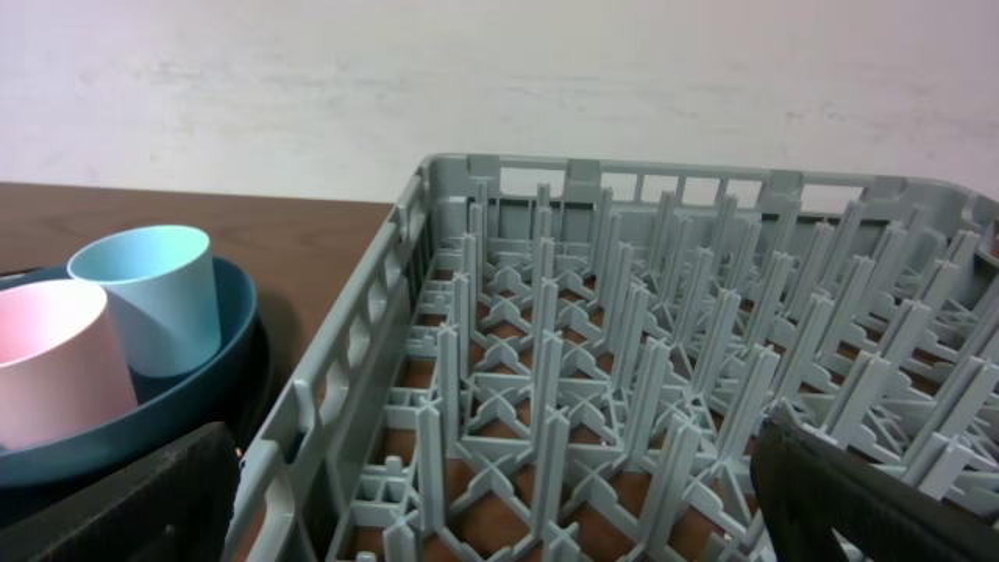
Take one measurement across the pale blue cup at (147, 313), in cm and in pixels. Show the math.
Real span ≈ 10.0 cm
Edge pixels: (134, 230), (158, 377)
Apparent span = √((158 - 134)² + (377 - 230)²) = 149 px
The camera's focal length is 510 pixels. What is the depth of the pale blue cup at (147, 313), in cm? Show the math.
Depth = focal length · real span / apparent span = 510 · 10.0 / 149 = 34.2 cm
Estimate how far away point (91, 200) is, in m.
0.60
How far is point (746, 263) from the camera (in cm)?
42.1
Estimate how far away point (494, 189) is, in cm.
47.1
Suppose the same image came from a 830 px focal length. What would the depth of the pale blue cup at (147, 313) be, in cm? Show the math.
Depth = focal length · real span / apparent span = 830 · 10.0 / 149 = 55.7 cm
